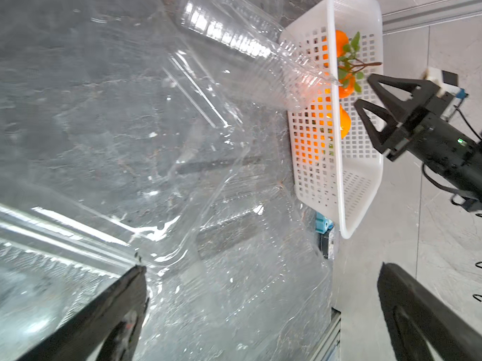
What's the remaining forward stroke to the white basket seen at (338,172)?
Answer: 22 centimetres
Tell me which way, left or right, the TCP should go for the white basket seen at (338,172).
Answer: right
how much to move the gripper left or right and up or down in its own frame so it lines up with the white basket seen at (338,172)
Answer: right 10 centimetres; down 9 centimetres
